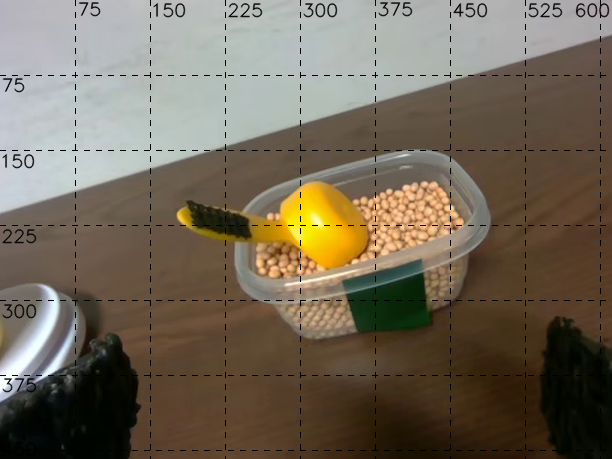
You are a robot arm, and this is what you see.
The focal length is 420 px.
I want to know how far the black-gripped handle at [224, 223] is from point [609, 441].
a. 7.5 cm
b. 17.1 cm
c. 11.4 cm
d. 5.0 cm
b
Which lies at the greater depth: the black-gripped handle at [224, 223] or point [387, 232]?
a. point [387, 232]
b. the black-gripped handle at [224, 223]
a
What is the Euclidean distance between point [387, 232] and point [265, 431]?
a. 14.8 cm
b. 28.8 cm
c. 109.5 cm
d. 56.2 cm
a
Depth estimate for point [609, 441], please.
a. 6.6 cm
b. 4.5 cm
a
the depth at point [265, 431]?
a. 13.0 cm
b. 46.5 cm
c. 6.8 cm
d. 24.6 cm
d
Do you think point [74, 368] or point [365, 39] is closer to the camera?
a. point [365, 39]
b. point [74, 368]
b
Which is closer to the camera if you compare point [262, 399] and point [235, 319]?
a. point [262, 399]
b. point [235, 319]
a
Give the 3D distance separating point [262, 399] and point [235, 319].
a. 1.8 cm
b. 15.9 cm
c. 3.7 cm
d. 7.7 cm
d
